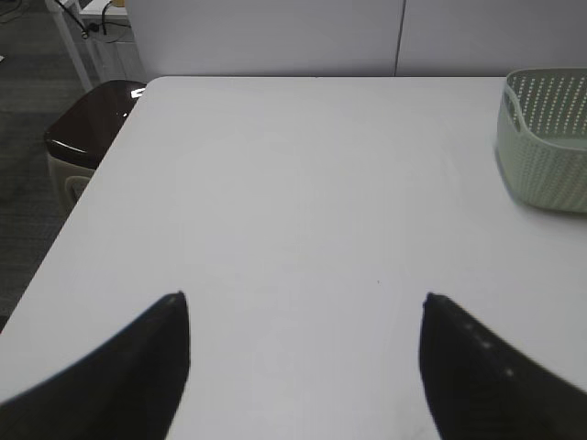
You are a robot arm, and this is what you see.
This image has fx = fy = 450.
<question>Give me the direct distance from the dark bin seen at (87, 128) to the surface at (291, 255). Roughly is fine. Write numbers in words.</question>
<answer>Seventy-one centimetres</answer>
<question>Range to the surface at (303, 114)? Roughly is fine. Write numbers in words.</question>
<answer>Sixty-three centimetres</answer>
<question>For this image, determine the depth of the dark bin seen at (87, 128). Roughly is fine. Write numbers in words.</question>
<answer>Ninety-seven centimetres</answer>
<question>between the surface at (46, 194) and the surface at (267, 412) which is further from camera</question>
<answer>The surface at (46, 194)</answer>
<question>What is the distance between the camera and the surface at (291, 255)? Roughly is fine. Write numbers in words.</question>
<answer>Forty-five centimetres</answer>
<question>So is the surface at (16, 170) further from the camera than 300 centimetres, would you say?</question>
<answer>No</answer>
